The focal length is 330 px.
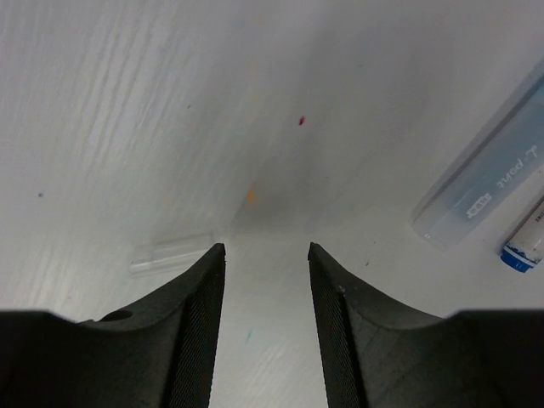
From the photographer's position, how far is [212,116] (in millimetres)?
138

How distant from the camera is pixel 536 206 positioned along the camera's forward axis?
0.166 meters

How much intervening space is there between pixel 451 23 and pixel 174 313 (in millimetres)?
145

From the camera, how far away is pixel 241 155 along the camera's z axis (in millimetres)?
145

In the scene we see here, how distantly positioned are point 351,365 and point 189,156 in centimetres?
10.5

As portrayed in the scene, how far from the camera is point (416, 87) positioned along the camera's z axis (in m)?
0.139

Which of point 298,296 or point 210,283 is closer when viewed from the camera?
point 210,283

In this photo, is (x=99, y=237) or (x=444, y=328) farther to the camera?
(x=99, y=237)

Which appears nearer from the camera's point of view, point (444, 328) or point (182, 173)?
point (444, 328)

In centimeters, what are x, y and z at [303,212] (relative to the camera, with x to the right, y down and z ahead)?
(1.6, 0.4, 15.9)

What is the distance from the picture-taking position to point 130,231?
156mm

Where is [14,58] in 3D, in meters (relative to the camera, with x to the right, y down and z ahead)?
(-0.097, -0.055, 0.124)

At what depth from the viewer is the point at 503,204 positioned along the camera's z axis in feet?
0.540

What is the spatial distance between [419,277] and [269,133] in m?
0.113

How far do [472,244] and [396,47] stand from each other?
10.9cm

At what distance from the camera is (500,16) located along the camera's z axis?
0.428 ft

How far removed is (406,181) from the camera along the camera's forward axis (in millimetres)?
156

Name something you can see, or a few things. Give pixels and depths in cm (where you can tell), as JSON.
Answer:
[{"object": "white pen", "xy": [526, 243], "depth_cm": 16.4}, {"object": "pale blue cap", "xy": [484, 189], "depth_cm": 14.6}, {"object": "small clear cap", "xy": [171, 252]}]
